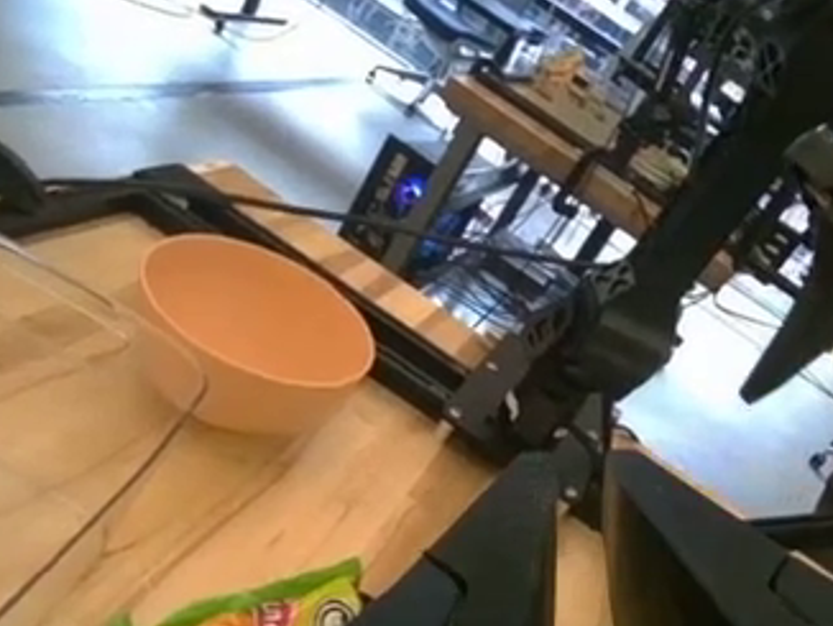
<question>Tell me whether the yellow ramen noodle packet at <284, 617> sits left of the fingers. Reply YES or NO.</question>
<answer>YES</answer>
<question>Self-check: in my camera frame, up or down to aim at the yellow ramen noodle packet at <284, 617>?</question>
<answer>down</answer>
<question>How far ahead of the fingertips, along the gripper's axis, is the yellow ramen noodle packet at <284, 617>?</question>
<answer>206 mm</answer>
